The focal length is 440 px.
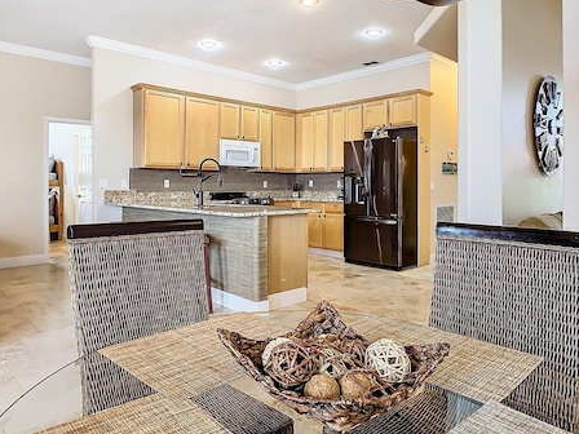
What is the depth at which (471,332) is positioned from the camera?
1.44m

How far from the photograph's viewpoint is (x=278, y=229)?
381 cm

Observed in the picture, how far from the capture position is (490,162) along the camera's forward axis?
92.3 inches

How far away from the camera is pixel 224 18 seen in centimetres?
430

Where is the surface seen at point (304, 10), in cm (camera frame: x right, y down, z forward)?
(14, -200, 409)

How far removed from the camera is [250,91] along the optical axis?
6.50 metres

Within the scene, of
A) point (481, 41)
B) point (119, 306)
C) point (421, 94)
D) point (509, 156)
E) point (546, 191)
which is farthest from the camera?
point (421, 94)

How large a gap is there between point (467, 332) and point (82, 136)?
7898mm

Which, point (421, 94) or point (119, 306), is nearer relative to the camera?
point (119, 306)

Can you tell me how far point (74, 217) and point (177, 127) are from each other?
13.6ft

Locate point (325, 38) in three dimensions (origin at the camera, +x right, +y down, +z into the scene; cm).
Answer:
(40, -204, 485)

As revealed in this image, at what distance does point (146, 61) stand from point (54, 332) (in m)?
3.50

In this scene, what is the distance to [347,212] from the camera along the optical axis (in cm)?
583

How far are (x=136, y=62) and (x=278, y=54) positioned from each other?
1.78 metres

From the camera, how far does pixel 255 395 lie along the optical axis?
118cm

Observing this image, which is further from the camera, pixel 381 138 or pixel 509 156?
pixel 381 138

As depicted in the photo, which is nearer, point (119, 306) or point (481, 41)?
point (119, 306)

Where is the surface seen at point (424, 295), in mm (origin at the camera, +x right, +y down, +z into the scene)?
(1297, 742, 4329)

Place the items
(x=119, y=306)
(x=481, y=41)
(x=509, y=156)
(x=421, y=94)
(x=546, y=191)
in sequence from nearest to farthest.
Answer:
(x=119, y=306)
(x=481, y=41)
(x=509, y=156)
(x=546, y=191)
(x=421, y=94)

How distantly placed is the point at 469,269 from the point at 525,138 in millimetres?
2339

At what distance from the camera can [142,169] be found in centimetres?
542

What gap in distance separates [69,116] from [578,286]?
234 inches

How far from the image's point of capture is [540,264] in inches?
52.1
